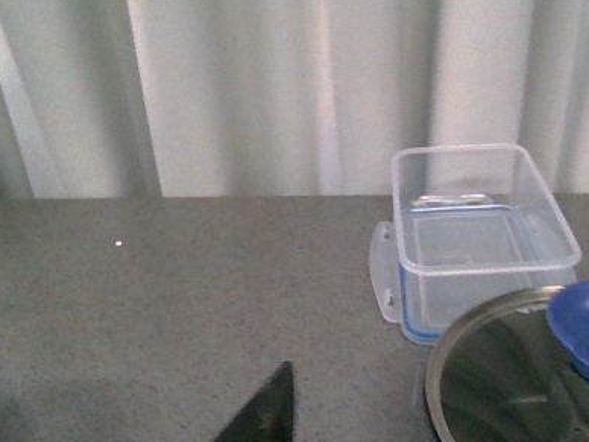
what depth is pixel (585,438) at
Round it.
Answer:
The camera is 8 centimetres from pixel (585,438).
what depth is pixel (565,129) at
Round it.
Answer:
The camera is 62 centimetres from pixel (565,129).
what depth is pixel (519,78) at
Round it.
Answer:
The camera is 58 centimetres from pixel (519,78).
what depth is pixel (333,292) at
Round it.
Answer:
The camera is 53 centimetres from pixel (333,292).
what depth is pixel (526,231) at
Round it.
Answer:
The camera is 56 centimetres from pixel (526,231).
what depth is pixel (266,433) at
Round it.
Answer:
The camera is 8 centimetres from pixel (266,433).
